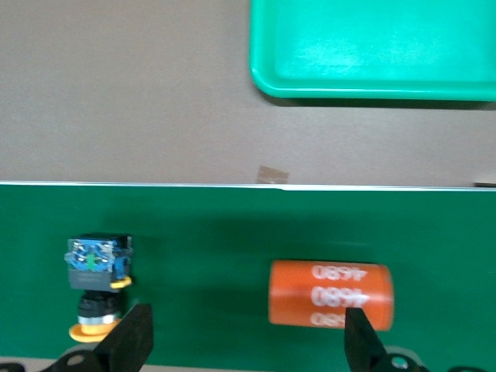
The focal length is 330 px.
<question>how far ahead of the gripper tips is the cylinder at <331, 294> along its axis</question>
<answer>Around 4.3cm to go.</answer>
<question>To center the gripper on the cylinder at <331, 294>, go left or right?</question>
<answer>Right, judging by the image.</answer>
